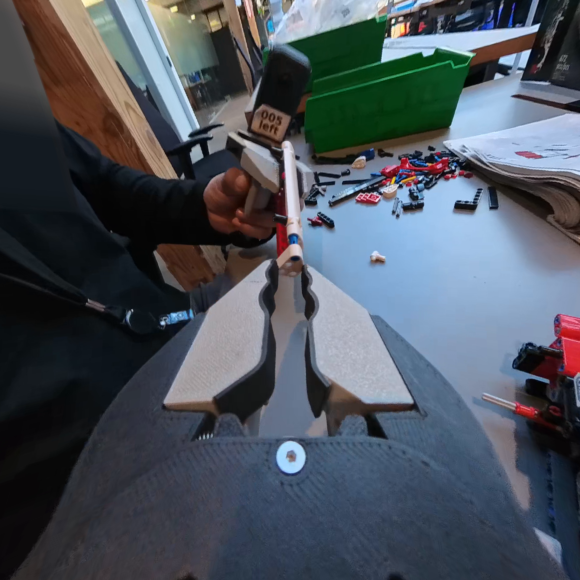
Relative to the camera, the paper instructions @ (x=527, y=163) sit at a depth of 27.6 cm.
In camera coordinates, the surface at (x=149, y=188) has a depth of 34.9 cm.
The camera depth at the surface at (x=176, y=165) is 124.6 cm.
From the viewpoint of this photo, the surface at (x=404, y=413) is 6.3 cm away.
